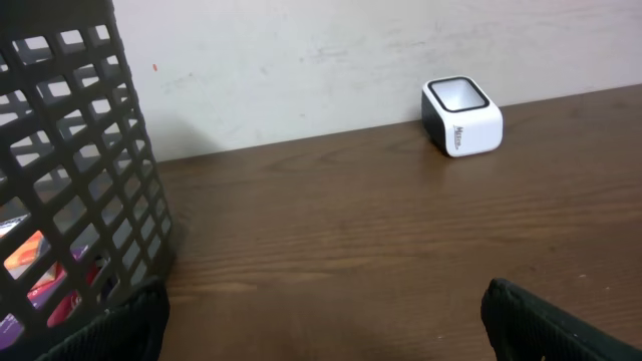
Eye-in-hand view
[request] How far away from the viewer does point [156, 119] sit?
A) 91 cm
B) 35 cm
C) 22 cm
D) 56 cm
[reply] D
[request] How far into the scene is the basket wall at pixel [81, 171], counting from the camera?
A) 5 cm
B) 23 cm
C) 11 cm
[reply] B
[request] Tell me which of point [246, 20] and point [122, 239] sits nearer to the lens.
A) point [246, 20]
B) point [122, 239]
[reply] B
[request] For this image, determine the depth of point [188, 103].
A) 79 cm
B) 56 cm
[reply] B
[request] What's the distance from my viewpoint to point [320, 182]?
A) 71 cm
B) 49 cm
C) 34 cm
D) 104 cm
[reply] B
